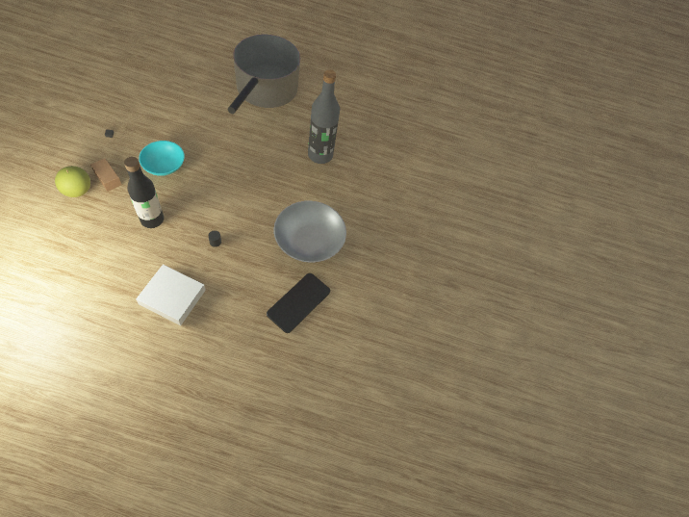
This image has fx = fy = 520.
Say how much deeper the pot at pixel (266, 64) sits than the bottle at pixel (323, 121). Tell me briefly.
The pot at pixel (266, 64) sits 32 cm further back.
What distance is the phone at pixel (297, 302) from the camera at? Tell me briefly.
I'd estimate 128 cm.
how far is it the phone at pixel (297, 302) to the bottle at pixel (323, 121)
Tell me briefly.
48 cm
Straight-line distance, the box at pixel (106, 174) to the point at (5, 341)? Tell me briefly.
Close to 47 cm.
Quick one: depth of the box at pixel (106, 174)? Tell me briefly.
Around 136 cm.
For this image, determine the depth of the point at (146, 147). Tell me briefly.
It's roughly 143 cm from the lens.
I'd like to know the distance between the point at (191, 289) and the point at (244, 53). Tell me briefly.
Around 81 cm.
Determine whether the point at (78, 180) is positioned at a distance of less than 200 cm from the camera.
Yes
